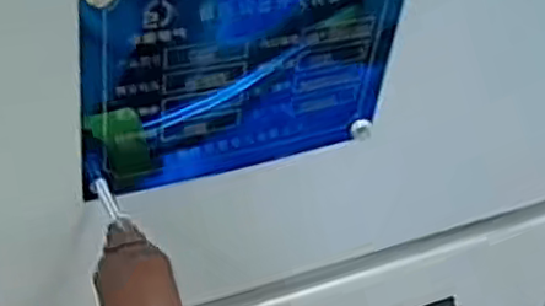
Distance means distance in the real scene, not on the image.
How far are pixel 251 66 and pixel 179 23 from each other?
1.09 inches

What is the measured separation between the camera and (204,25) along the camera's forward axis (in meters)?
0.22

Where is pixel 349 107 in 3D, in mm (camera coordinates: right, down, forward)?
(25, -15, 264)

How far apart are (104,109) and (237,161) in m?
0.05

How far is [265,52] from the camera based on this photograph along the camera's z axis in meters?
0.23

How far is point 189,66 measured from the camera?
0.22m

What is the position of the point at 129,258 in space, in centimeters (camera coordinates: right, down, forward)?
(-3.8, 2.8, 21.5)

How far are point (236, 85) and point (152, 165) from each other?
0.03 metres

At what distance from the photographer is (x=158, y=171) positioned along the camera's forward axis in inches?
9.38

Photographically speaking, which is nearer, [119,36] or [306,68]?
[119,36]

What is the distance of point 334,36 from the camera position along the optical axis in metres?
0.24

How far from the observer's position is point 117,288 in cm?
21.4

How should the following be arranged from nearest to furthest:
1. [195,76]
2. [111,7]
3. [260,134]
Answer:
1. [111,7]
2. [195,76]
3. [260,134]

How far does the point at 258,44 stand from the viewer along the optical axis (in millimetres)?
230

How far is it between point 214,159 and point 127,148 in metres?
0.03

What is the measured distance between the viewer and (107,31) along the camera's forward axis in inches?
8.09

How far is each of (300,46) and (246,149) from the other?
3.7cm

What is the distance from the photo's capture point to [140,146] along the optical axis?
0.757 feet

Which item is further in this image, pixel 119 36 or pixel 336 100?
pixel 336 100

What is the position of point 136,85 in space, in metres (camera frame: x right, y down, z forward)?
(-0.037, -0.018, 0.219)

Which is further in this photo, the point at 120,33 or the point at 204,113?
the point at 204,113

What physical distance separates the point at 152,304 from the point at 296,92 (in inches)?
3.07

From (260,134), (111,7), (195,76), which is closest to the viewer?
(111,7)
